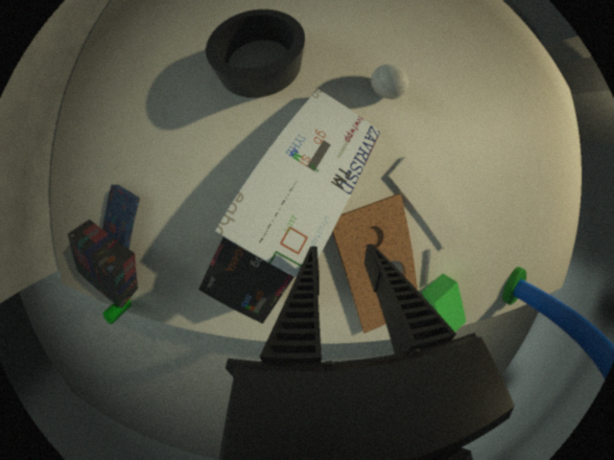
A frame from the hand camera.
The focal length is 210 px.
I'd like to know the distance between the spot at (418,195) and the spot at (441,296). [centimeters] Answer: 13.8cm.
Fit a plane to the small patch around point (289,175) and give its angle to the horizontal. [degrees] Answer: 19°.
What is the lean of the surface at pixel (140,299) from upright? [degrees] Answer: 90°.
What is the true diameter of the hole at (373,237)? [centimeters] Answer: 2.7cm.
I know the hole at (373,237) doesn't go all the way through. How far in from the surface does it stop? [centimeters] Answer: 0.4cm.
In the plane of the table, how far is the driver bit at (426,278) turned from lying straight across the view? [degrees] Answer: 84°.
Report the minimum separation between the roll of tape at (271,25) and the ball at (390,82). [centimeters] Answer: 7.8cm.
